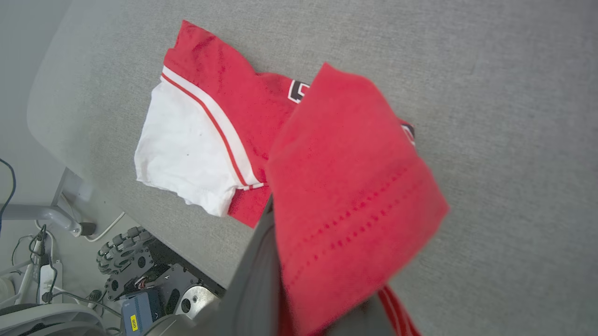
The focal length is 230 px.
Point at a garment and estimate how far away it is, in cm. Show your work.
Pixel: (221, 108)
Opposite edges: (181, 196), (244, 57)
Apparent size = √((244 - 181)² + (196 - 57)²) = 153 px
Physical size ≈ 15.1 cm
Depth = focal length · physical size / apparent size = 230 · 15.1 / 153 = 22.7 cm
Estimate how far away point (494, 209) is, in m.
0.154
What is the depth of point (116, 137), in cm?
31.0
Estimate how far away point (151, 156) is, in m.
0.247
